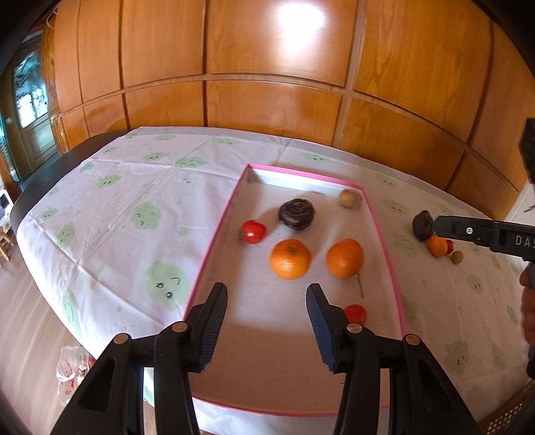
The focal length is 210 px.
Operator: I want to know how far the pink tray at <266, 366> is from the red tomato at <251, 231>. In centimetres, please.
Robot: 13.0
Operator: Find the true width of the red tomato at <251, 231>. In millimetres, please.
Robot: 26
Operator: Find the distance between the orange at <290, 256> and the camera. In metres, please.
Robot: 0.181
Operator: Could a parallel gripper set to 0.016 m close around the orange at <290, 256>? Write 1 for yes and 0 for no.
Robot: 0
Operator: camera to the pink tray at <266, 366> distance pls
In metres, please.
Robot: 0.141
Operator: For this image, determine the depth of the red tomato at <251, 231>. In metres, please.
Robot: 0.211
